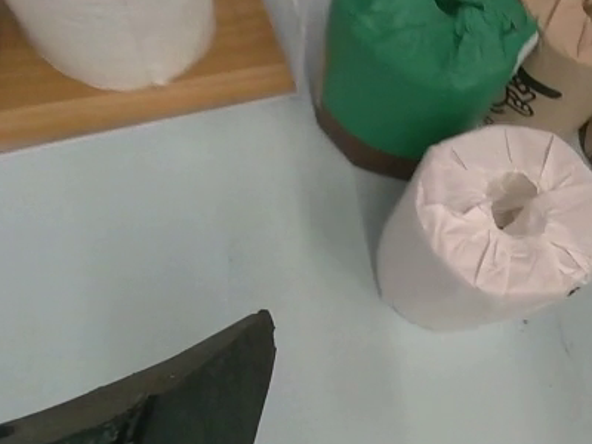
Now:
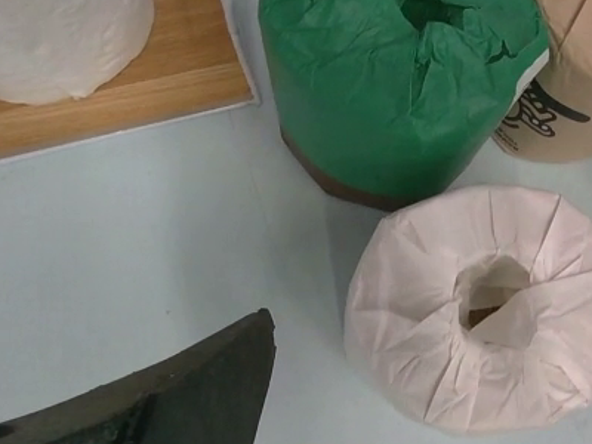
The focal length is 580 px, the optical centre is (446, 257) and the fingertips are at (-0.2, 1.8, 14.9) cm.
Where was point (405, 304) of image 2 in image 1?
[453, 203]
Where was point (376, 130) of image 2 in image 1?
[423, 84]
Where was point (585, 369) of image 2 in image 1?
[583, 251]
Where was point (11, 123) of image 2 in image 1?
[101, 105]
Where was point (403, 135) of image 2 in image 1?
[443, 86]
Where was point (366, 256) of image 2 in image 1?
[422, 170]
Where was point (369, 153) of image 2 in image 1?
[411, 108]
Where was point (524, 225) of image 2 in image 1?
[530, 152]
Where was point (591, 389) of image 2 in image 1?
[588, 267]
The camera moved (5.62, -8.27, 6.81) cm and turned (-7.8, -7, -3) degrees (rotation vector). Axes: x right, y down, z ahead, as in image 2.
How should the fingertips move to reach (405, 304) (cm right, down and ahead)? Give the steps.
Match in image 1: (453, 203)
Lens distortion: small
Without the rotation = (453, 203) rotated by (7.8, 7, 3) degrees = (530, 123)
Disparity in y = 123 − 304 = -181 px
Pixels from centre = 123 − 257 = -134 px
Depth = (focal length × move down − pixels from centre × move ahead) ÷ disparity = (580 × (-8.27) − (-134) × 6.81) ÷ (-181) = (-4796.6 − (-912.54)) ÷ (-181) = -3884.06 ÷ (-181) = 21.5 cm
Right of the camera = (x − centre x) × depth ÷ focal length = (405 − 446) × 21.5 ÷ 580 = -1.5 cm
Down from the camera = (y − centre y) × depth ÷ focal length = (304 − 257) × 21.5 ÷ 580 = 1.7 cm
Offset = (right, down, depth) − fingertips = (-1.5, 1.7, 21.5) − (-0.2, 1.8, 14.9) = (-1.3, -0.1, 6.6) cm
Would the fingertips close on that exact spot? no
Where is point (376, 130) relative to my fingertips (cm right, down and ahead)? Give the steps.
Match in image 1: (423, 84)
Lens distortion: small
Without the rotation = (423, 84) rotated by (7.8, 7, 3) degrees = (506, -6)
Disparity in y = -6 − 130 = -136 px
Pixels from centre = -6 − 257 = -263 px
Depth = (focal length × move down − pixels from centre × move ahead) ÷ disparity = (580 × (-8.27) − (-263) × 6.81) ÷ (-136) = (-4796.6 − (-1791.03)) ÷ (-136) = -3005.57 ÷ (-136) = 22.1 cm
Right of the camera = (x − centre x) × depth ÷ focal length = (376 − 446) × 22.1 ÷ 580 = -2.7 cm
Down from the camera = (y − centre y) × depth ÷ focal length = (130 − 257) × 22.1 ÷ 580 = -4.8 cm
Offset = (right, down, depth) − fingertips = (-2.7, -4.8, 22.1) − (-0.2, 1.8, 14.9) = (-2.5, -6.6, 7.2) cm
Would the fingertips close on that exact spot? no
